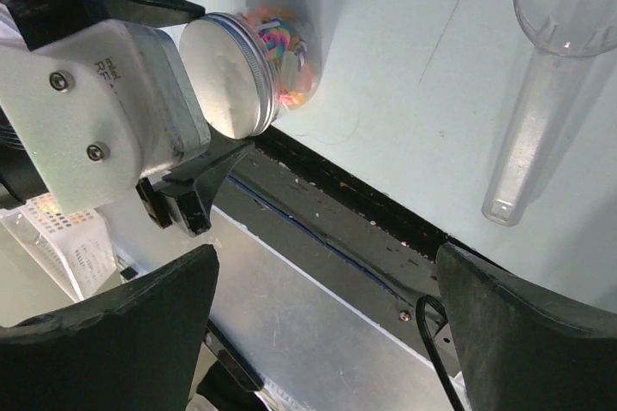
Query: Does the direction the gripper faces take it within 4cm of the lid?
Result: No
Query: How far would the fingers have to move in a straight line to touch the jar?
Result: 14.2cm
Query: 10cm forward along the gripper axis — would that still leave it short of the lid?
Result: Yes
